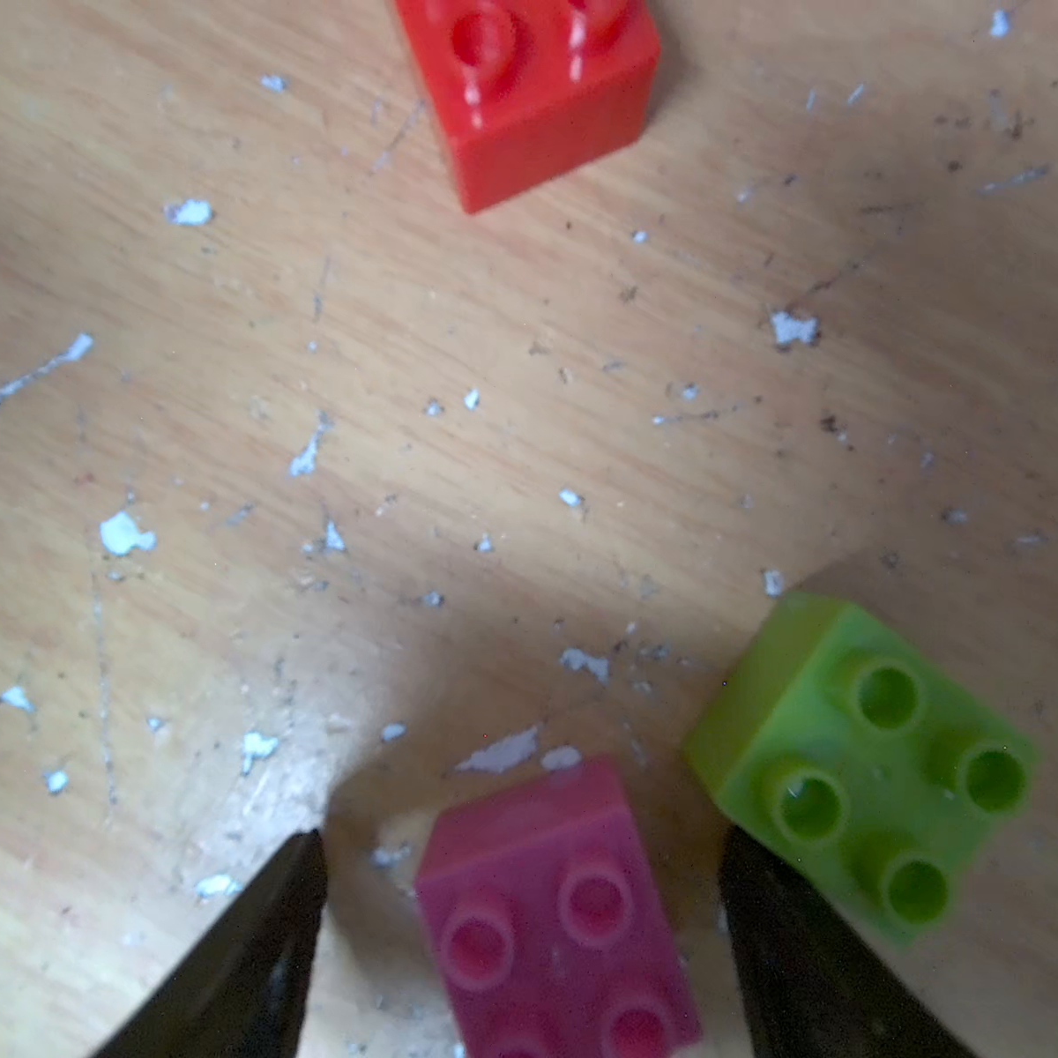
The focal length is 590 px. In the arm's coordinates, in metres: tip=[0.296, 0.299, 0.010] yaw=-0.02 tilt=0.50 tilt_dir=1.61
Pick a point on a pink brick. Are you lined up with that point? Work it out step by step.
Pink brick: pixel (553, 917)
Where the gripper would land: (506, 862)
Offset right in the image ≈ 0.006 m
Offset up in the image ≈ 0.001 m
Image right, in the arm's axes = (cos(yaw), sin(yaw)) = (cos(-0.02), sin(-0.02)) = (1.000, -0.020)
Image up, in the arm's axes = (-sin(yaw), cos(yaw)) = (0.020, 1.000)
Move = offset right × image right + offset up × image up = 0.006 × (1.000, -0.020) + 0.001 × (0.020, 1.000) = (0.006, 0.001) m
New position = tip + move = (0.296, 0.299) + (0.006, 0.001) = (0.302, 0.300) m
Length of the move = √(0.006² + 0.001²) = 0.006 m
Lined up (within 0.02 m)? 0.006 < 0.02, so yes
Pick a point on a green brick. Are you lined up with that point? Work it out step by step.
Green brick: pixel (859, 760)
Where the gripper would land: (506, 862)
Offset right in the image ≈ 0.047 m
Offset up in the image ≈ 0.021 m
Image right, in the arm's axes = (cos(yaw), sin(yaw)) = (cos(-0.02), sin(-0.02)) = (1.000, -0.020)
Image up, in the arm's axes = (-sin(yaw), cos(yaw)) = (0.020, 1.000)
Move = offset right × image right + offset up × image up = 0.047 × (1.000, -0.020) + 0.021 × (0.020, 1.000) = (0.047, 0.020) m
New position = tip + move = (0.296, 0.299) + (0.047, 0.020) = (0.343, 0.319) m
Length of the move = √(0.047² + 0.020²) = 0.051 m
Lined up (within 0.02 m)? 0.051 ≥ 0.02, so no
